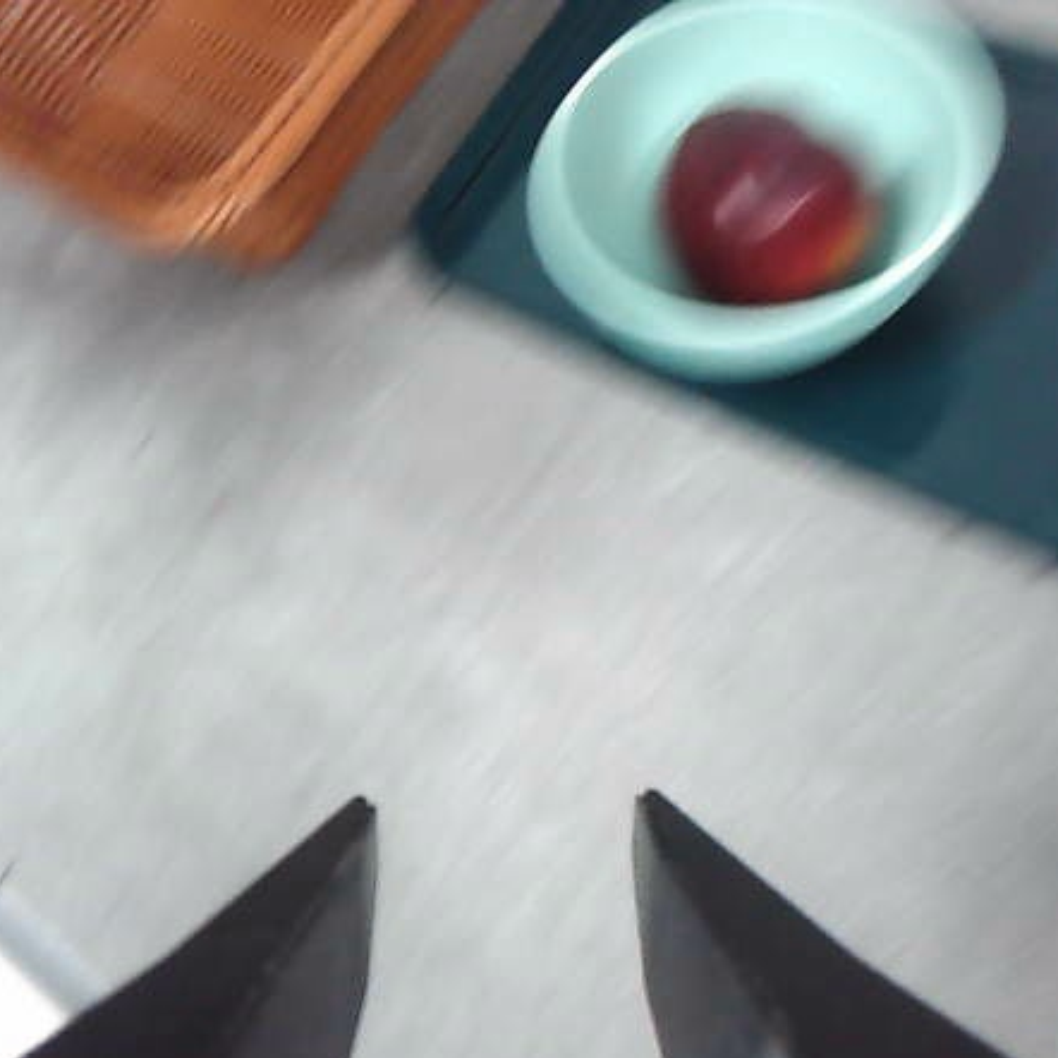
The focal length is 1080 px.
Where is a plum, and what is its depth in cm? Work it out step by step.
Position in the image: (762, 204)
Edge pixels: (671, 158), (846, 272)
Size in pixels = sqrt((846 - 671)^2 + (272 - 158)^2) = 209 px
Actual size ≈ 5.9 cm
Distance = focal length * actual size / size in pixels = 1080 * 5.9 / 209 = 30.5 cm
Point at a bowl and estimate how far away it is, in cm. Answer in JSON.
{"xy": [604, 204], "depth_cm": 33.3}
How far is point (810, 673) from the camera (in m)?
0.300
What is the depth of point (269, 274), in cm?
40.8
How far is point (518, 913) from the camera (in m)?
0.298
